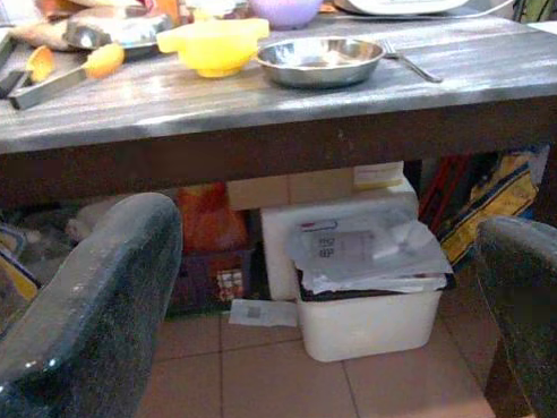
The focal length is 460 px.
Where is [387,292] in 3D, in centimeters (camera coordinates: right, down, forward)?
(22.2, 17.0, 93.0)

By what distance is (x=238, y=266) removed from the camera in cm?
115.5

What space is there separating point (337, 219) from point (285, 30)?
1.464 ft

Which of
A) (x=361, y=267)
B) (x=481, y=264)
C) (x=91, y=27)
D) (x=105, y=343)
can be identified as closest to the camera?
(x=105, y=343)

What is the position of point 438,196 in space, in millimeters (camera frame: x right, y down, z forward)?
(400, -31, 1129)

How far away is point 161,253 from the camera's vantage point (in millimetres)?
90

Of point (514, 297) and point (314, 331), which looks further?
point (314, 331)

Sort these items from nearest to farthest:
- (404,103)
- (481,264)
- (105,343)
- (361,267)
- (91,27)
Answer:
(105,343), (481,264), (404,103), (91,27), (361,267)

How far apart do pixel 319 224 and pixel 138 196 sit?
3.212 feet

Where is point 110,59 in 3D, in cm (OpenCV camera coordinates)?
(-22.7, -20.3, 62.8)

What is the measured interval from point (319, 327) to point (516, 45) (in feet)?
2.126

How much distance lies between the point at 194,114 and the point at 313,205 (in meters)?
0.627

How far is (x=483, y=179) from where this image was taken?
3.219 feet

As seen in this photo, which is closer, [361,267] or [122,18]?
[122,18]

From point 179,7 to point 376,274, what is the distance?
0.623 meters

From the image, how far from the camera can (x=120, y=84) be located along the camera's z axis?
1.948ft

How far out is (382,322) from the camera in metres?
0.993

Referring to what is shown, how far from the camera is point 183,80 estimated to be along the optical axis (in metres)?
0.589

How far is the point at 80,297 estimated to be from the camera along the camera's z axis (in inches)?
2.57

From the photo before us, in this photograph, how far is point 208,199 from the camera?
1098 millimetres

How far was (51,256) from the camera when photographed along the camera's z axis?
3.299 ft

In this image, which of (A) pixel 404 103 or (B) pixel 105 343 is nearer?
(B) pixel 105 343

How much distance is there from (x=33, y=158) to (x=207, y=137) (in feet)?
0.607
